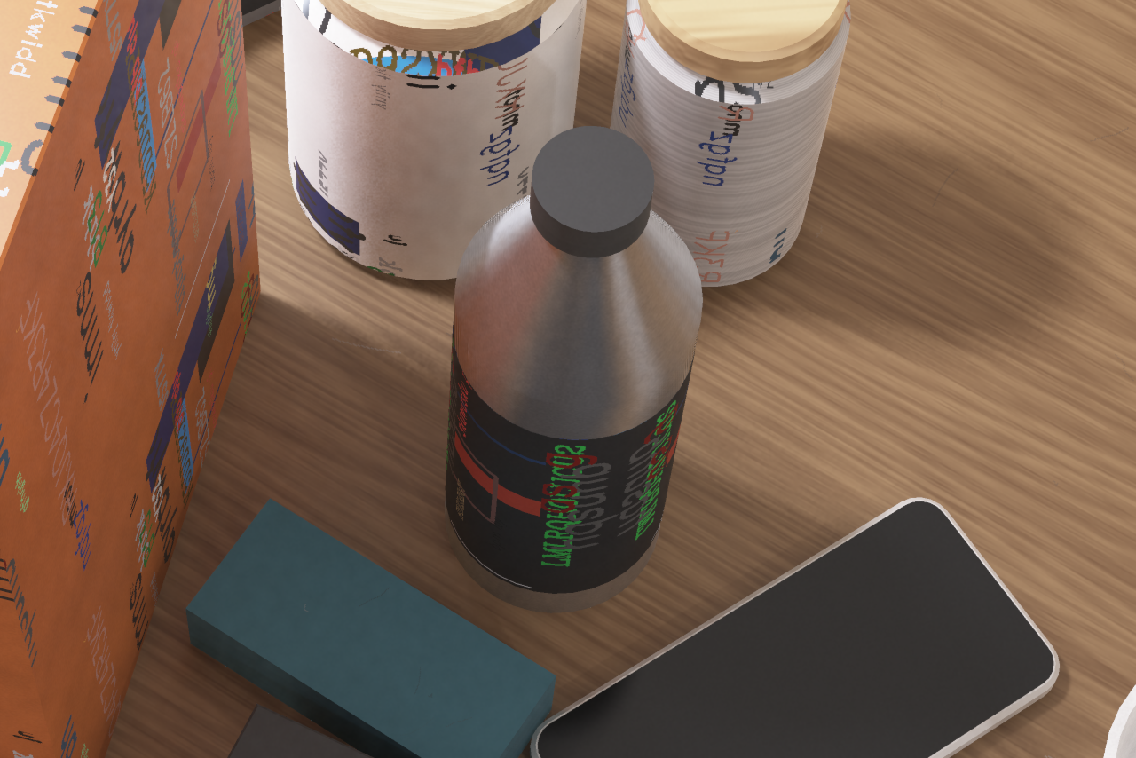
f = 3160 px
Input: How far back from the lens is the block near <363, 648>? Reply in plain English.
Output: I'd estimate 35.4 in.
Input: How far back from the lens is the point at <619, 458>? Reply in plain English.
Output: I'd estimate 33.3 in.
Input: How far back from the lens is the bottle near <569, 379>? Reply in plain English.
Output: I'd estimate 31.8 in.
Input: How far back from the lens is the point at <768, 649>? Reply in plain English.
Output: I'd estimate 36.4 in.
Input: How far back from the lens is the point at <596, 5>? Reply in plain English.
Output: I'd estimate 40.7 in.
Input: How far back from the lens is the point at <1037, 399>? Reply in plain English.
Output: I'd estimate 38.4 in.
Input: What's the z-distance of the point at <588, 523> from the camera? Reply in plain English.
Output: Close to 34.6 in.
